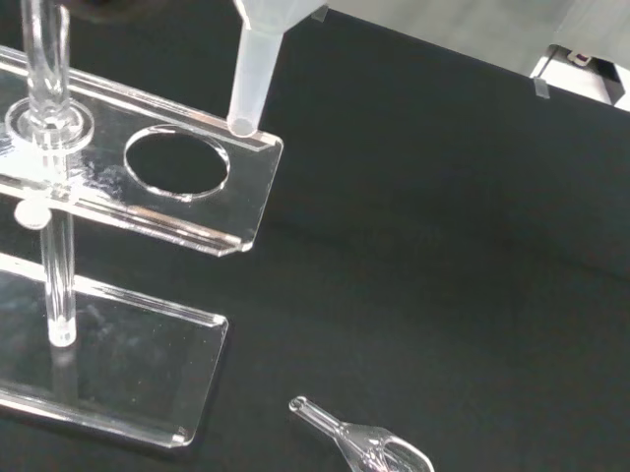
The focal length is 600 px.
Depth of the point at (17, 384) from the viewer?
About 36.9cm from the camera.
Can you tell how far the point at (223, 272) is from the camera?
I'd estimate 46.7cm.
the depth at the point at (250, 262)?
It's about 48.1cm away.
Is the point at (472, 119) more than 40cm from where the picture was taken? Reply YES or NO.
YES
